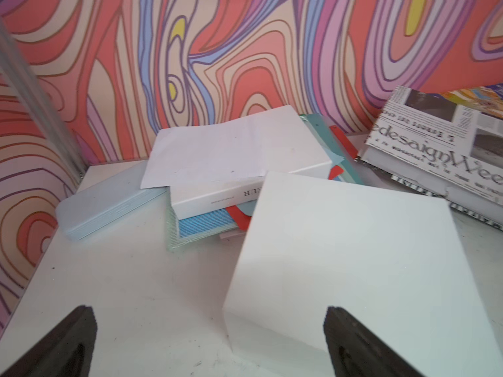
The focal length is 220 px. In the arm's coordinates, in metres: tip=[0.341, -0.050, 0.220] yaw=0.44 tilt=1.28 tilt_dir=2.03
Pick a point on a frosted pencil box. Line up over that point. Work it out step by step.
Frosted pencil box: pixel (107, 205)
Where the gripper would land: (229, 361)
Offset right in the image: about -0.219 m
Offset up in the image: about 0.246 m
Image right, in the arm's axes = (cos(yaw), sin(yaw)) = (cos(0.44), sin(0.44)) = (0.905, 0.426)
Image up, in the arm's axes = (-sin(yaw), cos(yaw)) = (-0.426, 0.905)
Move = offset right * image right + offset up * image up = -0.219 * (0.905, 0.426) + 0.246 * (-0.426, 0.905) = (-0.303, 0.129) m
Goal = tip + move = (0.341, -0.050) + (-0.303, 0.129) = (0.038, 0.079) m
Distance to move = sqrt((-0.303)^2 + 0.129^2) = 0.329 m
Lined up before moving (within 0.02 m)? 0.329 >= 0.02, so no
